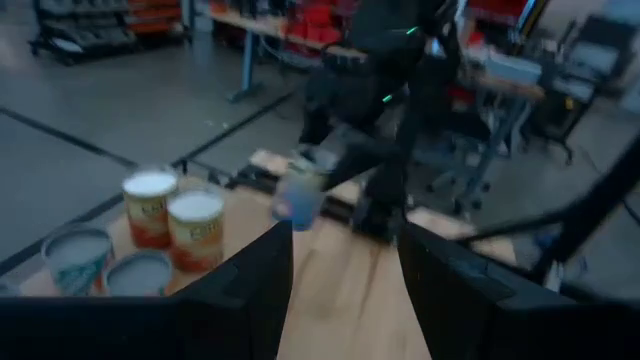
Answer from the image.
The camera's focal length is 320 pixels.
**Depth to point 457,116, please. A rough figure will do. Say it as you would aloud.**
two hundred seventy-nine centimetres

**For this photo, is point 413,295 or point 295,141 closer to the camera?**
point 413,295

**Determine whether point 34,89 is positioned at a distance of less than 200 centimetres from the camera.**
nope

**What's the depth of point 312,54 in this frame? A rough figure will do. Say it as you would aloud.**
three hundred sixty-four centimetres

